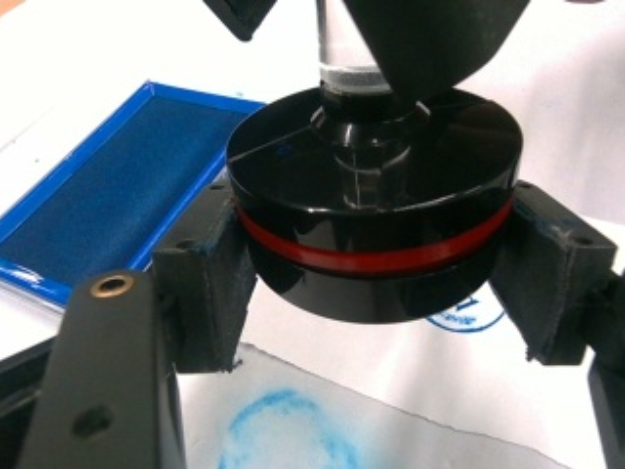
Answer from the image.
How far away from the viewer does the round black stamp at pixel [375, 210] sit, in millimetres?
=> 73
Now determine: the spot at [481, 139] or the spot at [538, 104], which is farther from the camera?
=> spot at [538, 104]
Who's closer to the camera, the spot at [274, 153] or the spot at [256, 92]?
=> spot at [274, 153]
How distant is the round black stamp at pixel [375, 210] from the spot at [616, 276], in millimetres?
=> 47
